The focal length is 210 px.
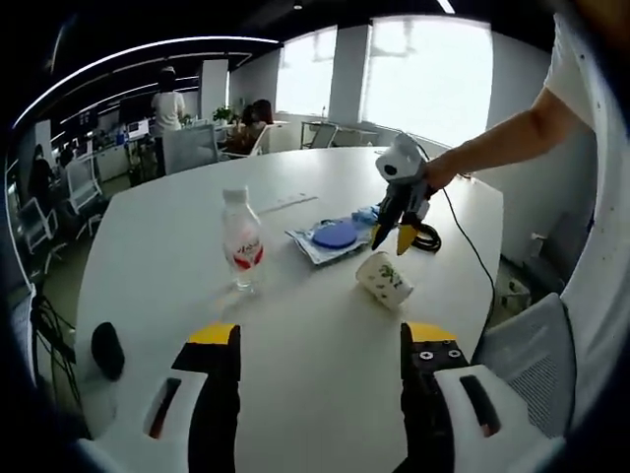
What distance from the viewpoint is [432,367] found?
6.4cm

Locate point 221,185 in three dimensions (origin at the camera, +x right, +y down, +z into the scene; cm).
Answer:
(-35.8, -17.9, 68.0)

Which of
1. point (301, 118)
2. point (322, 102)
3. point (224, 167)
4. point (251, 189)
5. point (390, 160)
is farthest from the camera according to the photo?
point (301, 118)

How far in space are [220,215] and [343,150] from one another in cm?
110.7

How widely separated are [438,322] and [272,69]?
17.695 ft

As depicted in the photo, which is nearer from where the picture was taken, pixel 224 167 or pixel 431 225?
pixel 431 225

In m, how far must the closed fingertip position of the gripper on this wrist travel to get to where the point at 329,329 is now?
0.182

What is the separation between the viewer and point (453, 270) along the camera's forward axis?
0.411 metres

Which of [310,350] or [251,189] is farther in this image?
[251,189]

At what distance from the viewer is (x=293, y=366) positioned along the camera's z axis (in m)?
0.230

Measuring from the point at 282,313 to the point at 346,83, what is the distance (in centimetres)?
333.6

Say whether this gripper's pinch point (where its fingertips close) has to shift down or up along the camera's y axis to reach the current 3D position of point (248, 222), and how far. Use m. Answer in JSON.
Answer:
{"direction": "up", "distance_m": 0.067}

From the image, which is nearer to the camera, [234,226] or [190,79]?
[234,226]

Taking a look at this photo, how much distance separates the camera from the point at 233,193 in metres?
0.231

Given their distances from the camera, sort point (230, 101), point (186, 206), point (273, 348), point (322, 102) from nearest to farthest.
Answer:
1. point (273, 348)
2. point (186, 206)
3. point (322, 102)
4. point (230, 101)

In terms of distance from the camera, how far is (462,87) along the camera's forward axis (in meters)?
1.482

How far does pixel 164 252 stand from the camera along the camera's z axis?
0.366 m

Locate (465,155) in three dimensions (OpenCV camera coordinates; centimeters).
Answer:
(26.8, -14.8, 29.5)

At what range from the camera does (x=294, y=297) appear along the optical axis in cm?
32.8

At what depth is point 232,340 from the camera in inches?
3.41

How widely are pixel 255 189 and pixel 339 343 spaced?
0.565m

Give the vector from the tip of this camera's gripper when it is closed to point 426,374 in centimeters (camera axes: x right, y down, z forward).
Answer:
(4.5, 0.5, -6.4)

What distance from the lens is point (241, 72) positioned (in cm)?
441.0

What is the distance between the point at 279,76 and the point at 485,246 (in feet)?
16.314

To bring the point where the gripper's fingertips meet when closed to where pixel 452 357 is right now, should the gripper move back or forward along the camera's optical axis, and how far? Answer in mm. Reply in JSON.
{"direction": "back", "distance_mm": 59}

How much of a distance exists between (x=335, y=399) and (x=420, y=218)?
11.70 inches

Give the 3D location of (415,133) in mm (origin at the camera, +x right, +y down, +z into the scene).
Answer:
(1217, -1294, 2219)
